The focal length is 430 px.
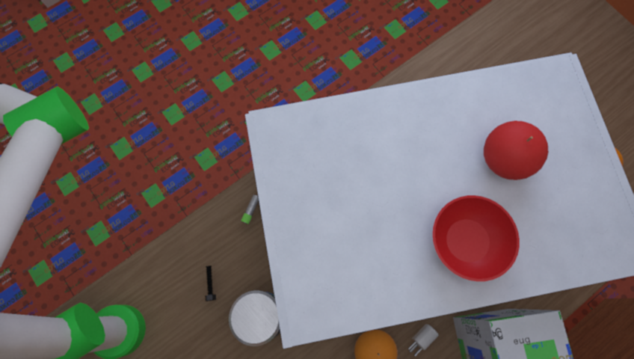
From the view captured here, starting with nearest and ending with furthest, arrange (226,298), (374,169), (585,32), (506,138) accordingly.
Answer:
(506,138)
(374,169)
(226,298)
(585,32)

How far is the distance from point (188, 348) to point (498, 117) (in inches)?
22.86

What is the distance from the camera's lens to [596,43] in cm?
83.8

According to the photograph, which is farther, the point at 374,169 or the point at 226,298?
the point at 226,298

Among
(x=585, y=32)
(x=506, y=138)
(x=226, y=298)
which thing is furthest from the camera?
(x=585, y=32)

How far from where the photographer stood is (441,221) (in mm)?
520

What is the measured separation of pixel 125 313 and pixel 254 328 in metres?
0.23

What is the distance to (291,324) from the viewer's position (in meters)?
0.51

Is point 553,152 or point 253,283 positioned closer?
point 553,152

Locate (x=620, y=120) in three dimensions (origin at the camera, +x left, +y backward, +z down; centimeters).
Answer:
(-55.6, -79.4, -10.7)

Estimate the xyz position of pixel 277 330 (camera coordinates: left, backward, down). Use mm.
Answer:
(55, -599, 209)

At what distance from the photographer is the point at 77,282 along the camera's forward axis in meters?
1.59

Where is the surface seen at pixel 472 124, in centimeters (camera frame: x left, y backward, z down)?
(-20.5, -57.3, -7.2)

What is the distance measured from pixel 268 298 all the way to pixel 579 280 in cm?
39.4

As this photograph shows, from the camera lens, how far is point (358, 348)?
65.0cm

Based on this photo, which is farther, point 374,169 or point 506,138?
point 374,169

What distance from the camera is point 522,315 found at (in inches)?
22.25

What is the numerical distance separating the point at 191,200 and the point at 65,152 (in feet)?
1.82

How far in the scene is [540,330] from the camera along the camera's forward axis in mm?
548

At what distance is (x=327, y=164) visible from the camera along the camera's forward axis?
56.0 centimetres

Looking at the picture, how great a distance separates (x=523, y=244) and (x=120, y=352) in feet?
1.95

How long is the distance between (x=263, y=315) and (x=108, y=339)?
0.22m

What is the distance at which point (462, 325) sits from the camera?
2.169ft
